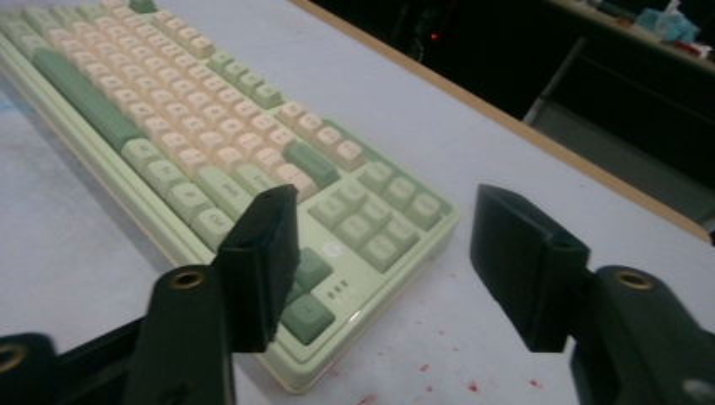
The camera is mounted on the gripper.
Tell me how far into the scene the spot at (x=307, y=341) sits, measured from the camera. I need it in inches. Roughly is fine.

It's about 6 in away.

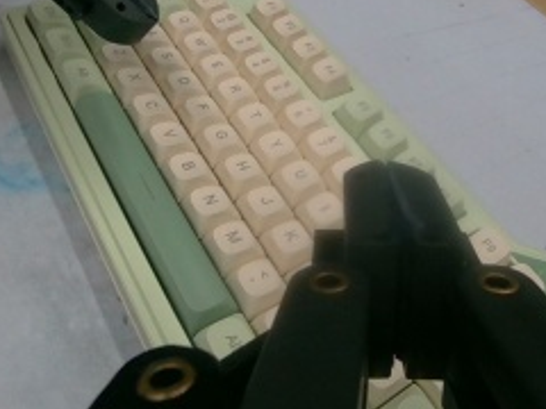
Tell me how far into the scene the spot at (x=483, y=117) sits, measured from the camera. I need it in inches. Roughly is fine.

It's about 12 in away.

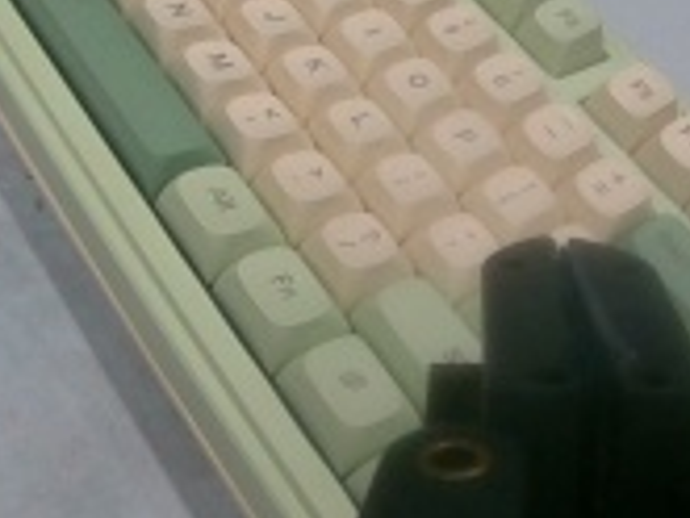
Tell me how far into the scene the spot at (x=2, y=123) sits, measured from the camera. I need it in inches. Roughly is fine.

It's about 9 in away.

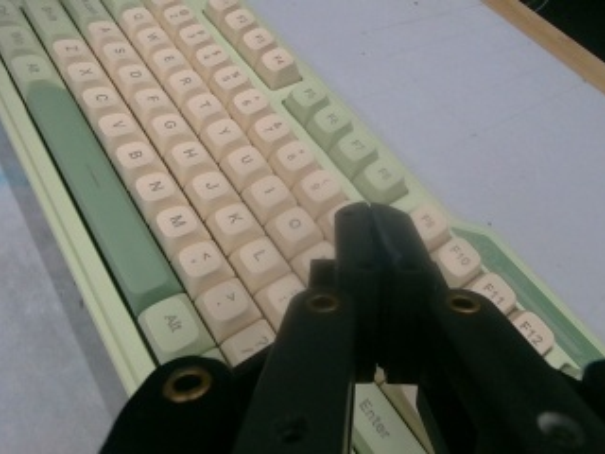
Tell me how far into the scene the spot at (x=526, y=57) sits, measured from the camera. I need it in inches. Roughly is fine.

It's about 13 in away.

